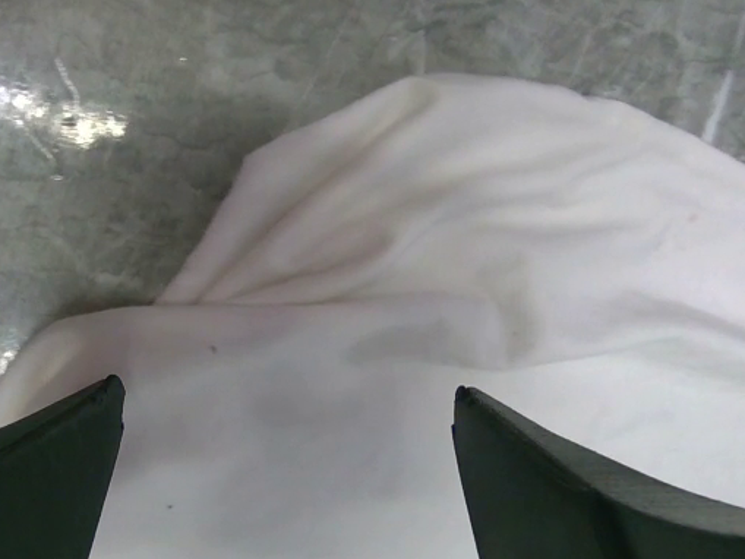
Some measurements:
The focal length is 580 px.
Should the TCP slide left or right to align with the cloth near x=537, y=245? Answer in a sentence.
Relative to my fingers, the cloth near x=537, y=245 is on my right.
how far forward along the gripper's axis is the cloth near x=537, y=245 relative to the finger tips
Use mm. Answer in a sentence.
Moving straight along its axis, the tool tip reaches the level of the cloth near x=537, y=245 after 80 millimeters.
